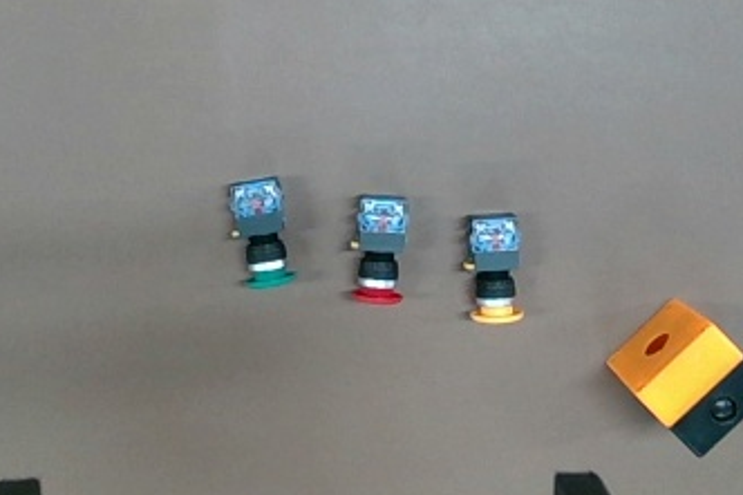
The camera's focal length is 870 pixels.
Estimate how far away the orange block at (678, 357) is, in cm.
58.8
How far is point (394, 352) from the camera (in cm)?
66.1
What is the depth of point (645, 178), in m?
0.646
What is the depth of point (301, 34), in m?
0.634
